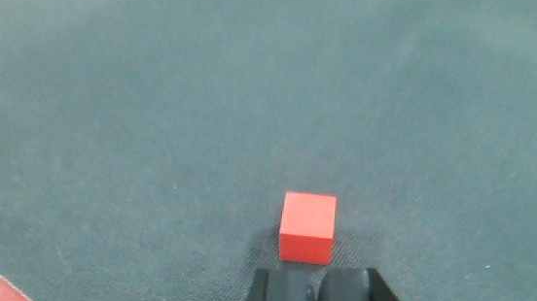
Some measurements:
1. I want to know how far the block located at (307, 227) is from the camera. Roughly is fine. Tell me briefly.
The range from the camera to the block located at (307, 227) is 30 cm.
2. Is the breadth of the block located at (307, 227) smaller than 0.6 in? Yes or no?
no
